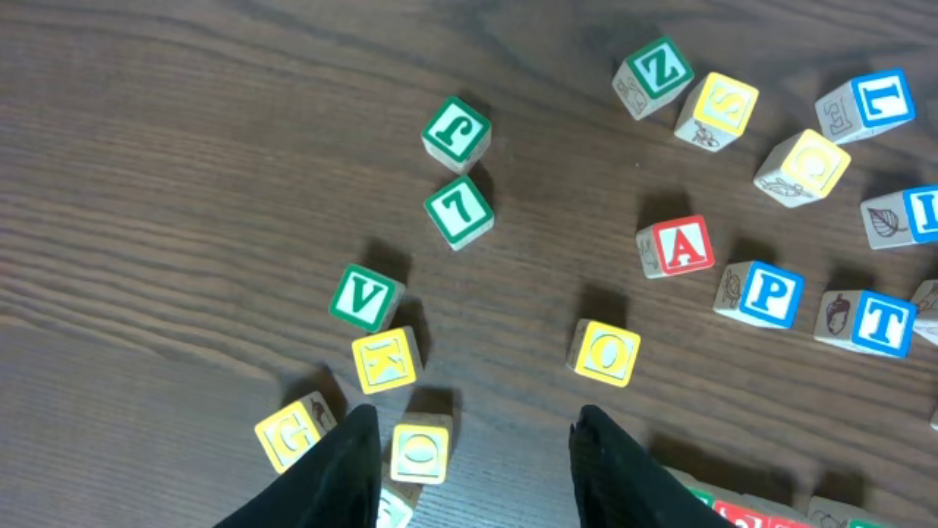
Query: If a box is put right beside the yellow block near x=727, y=97 on its left-hand side in the picture, is it horizontally closer to the yellow-edged block near x=389, y=367 than the yellow block near x=727, y=97 is?
Result: Yes.
Query: Would the yellow-edged block near x=389, y=367 have to shift right in the image to move horizontally toward the yellow block near x=727, y=97?
Result: Yes.
